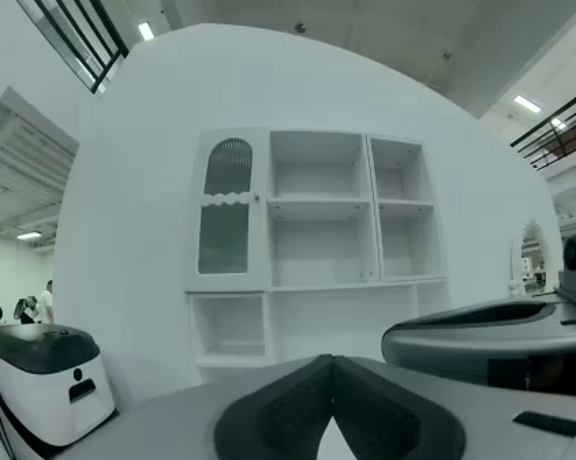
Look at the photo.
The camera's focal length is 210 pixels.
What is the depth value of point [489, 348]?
43 mm.
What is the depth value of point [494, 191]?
987 mm.
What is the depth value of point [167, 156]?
1141 mm.
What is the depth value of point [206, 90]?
1271 mm.
